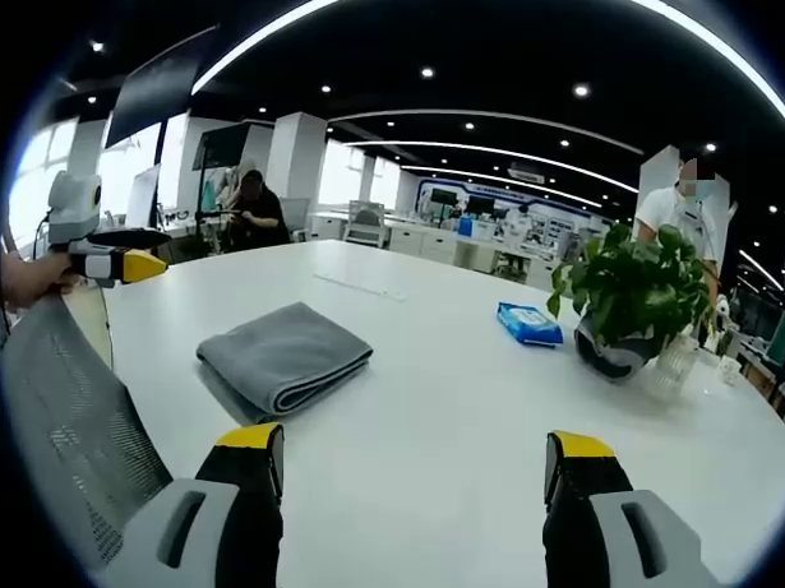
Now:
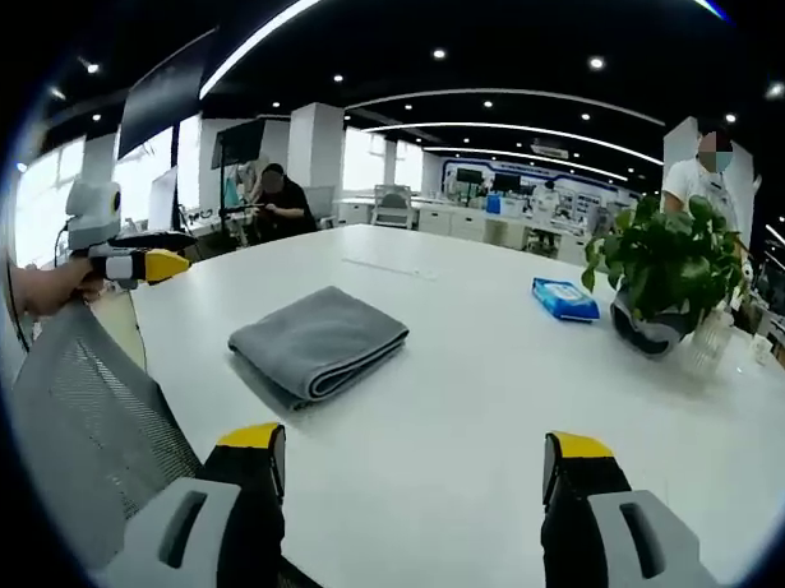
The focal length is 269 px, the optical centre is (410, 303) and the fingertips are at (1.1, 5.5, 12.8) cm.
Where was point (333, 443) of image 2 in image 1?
[299, 457]
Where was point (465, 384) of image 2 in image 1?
[427, 404]
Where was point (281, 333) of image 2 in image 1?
[249, 346]
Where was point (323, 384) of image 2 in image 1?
[288, 399]
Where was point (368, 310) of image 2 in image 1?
[334, 328]
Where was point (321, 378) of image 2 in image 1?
[286, 392]
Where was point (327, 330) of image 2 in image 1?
[294, 346]
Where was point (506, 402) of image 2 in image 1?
[469, 423]
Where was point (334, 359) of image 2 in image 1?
[300, 375]
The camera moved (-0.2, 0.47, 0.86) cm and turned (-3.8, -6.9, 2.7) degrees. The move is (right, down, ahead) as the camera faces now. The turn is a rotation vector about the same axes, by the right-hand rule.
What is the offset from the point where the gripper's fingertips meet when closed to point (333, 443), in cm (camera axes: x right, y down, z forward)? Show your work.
In image 1: (299, 457)
Lens distortion: too large to triangulate
Depth by eye ≈ 20.9 cm
Right of the camera ≈ -6.8 cm
Down from the camera ≈ 12.4 cm
From the fingertips = (right, down, depth) - fingertips = (-6.8, 12.4, 20.9) - (1.1, 5.5, 12.8) = (-7.9, 6.9, 8.1) cm
If I closed now, would that point be between the fingertips? no
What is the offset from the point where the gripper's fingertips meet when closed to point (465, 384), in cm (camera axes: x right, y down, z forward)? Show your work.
In image 1: (427, 404)
Lens distortion: small
Without the rotation = (427, 404) rotated by (3.8, 6.9, -2.7) degrees = (464, 384)
Disparity in x = 464 - 465 = -1 px, too small to triangulate
Depth by eye ≈ 29.8 cm
Right of the camera ≈ 6.4 cm
Down from the camera ≈ 9.4 cm
From the fingertips = (right, down, depth) - fingertips = (6.4, 9.4, 29.8) - (1.1, 5.5, 12.8) = (5.3, 3.9, 17.0) cm
If I closed now, would that point be between the fingertips? no
